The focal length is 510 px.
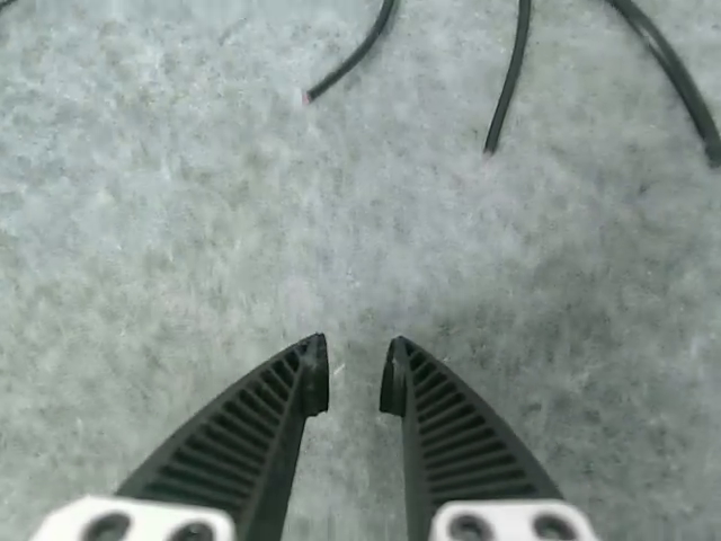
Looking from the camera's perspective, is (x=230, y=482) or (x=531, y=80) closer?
(x=230, y=482)

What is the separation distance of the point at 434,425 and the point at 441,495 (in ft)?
0.060

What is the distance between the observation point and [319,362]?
12.5 centimetres

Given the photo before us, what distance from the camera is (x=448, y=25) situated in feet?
0.626

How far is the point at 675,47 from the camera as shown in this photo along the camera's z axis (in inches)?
7.03

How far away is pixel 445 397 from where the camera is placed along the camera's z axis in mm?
109

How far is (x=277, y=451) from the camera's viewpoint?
0.097 meters

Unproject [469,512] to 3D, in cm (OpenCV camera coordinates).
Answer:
(1.7, 3.7, 7.7)

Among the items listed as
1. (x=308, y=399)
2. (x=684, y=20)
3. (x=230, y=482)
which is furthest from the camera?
(x=684, y=20)

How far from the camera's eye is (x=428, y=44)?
0.626 ft

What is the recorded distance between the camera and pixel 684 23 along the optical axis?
0.586ft

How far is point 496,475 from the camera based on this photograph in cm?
8.8

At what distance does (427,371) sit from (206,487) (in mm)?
56

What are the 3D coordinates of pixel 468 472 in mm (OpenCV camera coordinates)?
(20, 36, 89)

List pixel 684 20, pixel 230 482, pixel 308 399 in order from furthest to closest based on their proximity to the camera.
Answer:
pixel 684 20
pixel 308 399
pixel 230 482

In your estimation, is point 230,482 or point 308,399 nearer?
point 230,482

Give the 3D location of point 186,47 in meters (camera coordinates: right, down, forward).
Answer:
(-0.065, -0.085, 0.200)

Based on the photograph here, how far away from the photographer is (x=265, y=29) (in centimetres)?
19.7

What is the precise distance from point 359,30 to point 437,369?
0.137m

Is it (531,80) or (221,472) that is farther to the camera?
(531,80)

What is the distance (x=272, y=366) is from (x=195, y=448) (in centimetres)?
2.9

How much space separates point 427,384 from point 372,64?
0.421 ft
